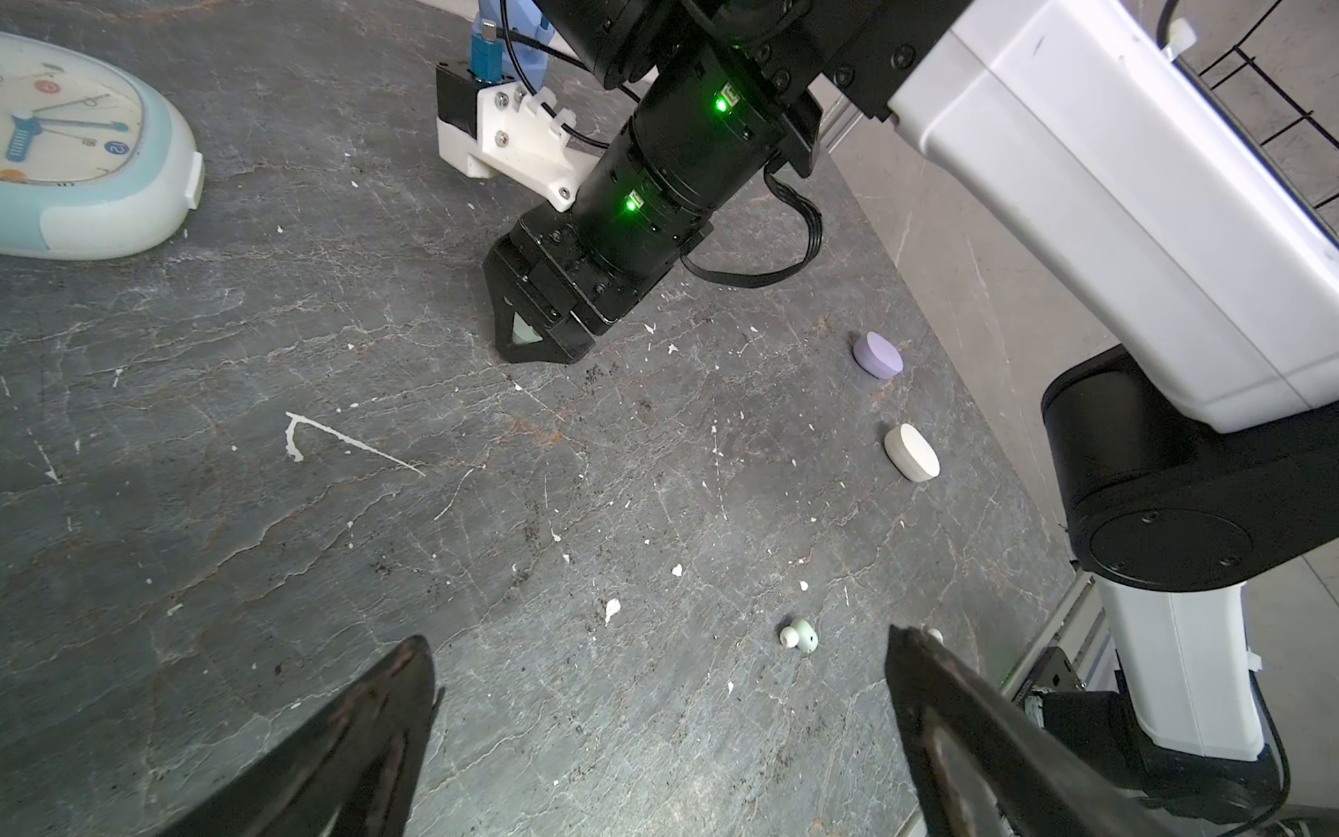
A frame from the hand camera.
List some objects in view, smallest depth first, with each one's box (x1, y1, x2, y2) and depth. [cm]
small white plastic piece: [884, 423, 940, 482], 47.6 cm
purple round cap: [853, 332, 904, 379], 52.7 cm

